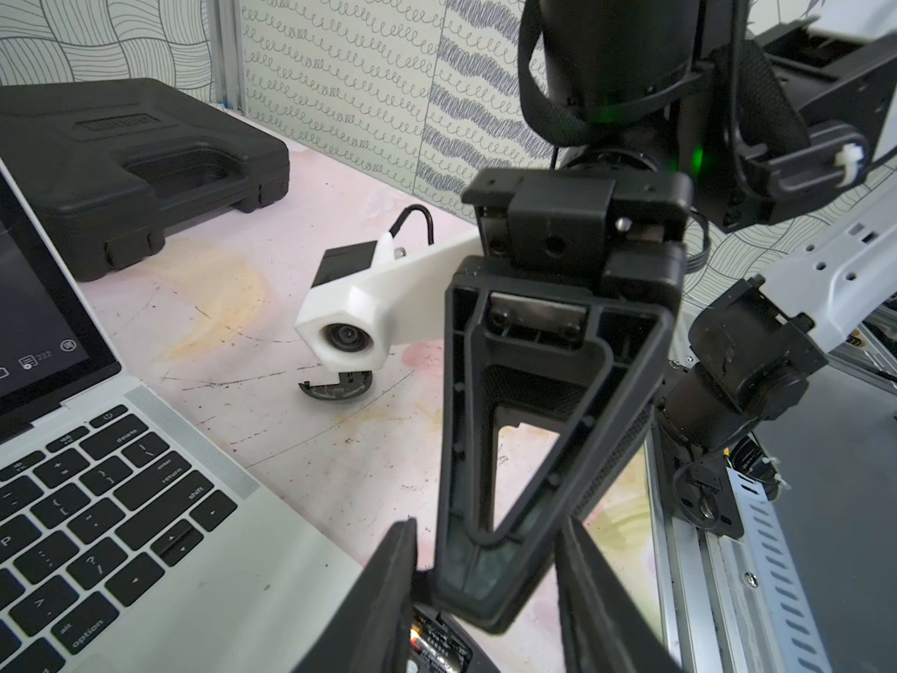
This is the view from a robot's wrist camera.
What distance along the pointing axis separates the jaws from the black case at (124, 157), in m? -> 0.279m.
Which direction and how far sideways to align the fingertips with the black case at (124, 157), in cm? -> Left by 30.2cm.
